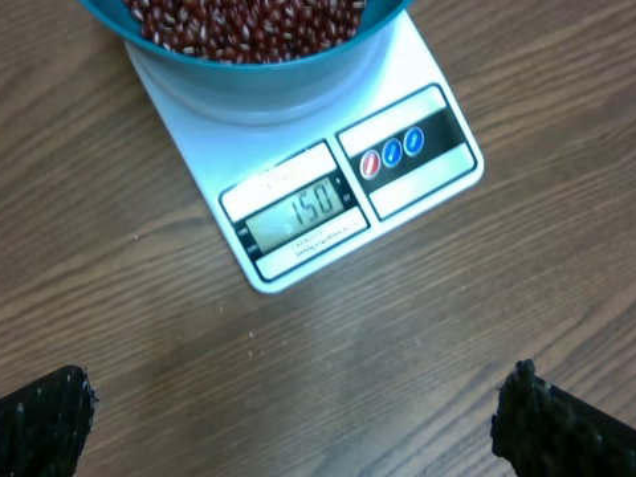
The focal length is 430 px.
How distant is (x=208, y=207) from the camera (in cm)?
23.1

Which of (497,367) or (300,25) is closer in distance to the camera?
(300,25)

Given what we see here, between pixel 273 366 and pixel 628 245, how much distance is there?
230 millimetres

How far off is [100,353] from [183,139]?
129mm

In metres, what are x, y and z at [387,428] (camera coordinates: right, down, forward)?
(0.040, 0.110, 0.249)

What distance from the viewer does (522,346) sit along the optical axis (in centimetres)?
26.0

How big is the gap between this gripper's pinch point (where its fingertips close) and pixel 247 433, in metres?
0.169

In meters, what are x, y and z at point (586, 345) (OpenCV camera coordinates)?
(0.162, 0.064, 0.263)

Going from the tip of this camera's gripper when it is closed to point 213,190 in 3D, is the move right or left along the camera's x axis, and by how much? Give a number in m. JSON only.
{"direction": "left", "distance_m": 0.052}

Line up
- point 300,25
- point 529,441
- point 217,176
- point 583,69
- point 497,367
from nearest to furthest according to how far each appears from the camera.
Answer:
point 529,441
point 300,25
point 217,176
point 497,367
point 583,69

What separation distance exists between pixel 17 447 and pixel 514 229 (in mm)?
263

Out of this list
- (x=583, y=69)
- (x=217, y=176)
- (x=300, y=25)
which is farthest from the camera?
(x=583, y=69)

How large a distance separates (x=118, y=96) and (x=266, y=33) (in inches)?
4.18

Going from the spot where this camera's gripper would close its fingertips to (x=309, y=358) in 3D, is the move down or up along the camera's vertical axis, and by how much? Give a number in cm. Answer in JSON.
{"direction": "down", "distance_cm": 3.5}

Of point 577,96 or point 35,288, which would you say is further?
point 577,96

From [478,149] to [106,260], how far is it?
0.761 ft

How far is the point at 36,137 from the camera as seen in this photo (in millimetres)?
245

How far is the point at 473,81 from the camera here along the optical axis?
272 mm

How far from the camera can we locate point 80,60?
0.251 m

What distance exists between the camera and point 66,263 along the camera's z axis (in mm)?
240

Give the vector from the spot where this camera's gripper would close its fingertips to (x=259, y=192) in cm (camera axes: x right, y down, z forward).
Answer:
(-2.8, -5.9, 13.8)

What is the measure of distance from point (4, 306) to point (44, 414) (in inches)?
8.02

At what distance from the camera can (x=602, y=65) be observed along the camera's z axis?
28.0cm

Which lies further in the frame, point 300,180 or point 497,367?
point 497,367

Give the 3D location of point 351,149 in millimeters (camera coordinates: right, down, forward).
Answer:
(18, -50, 240)

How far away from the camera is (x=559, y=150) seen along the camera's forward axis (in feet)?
0.895

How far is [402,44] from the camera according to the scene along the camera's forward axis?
0.804 feet
